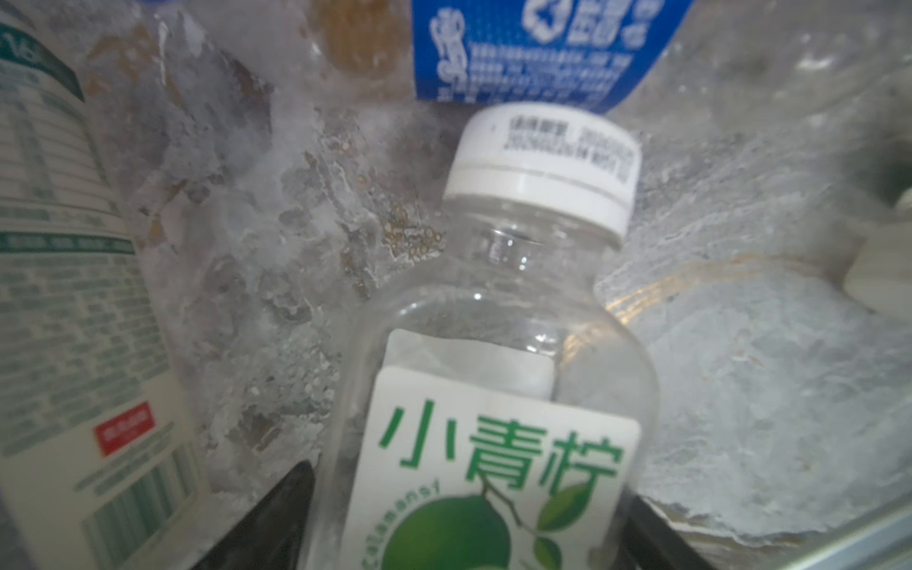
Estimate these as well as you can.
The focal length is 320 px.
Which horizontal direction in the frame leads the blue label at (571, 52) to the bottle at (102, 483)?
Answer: left
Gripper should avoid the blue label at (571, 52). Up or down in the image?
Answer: down
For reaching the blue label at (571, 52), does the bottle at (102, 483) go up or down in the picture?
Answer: up
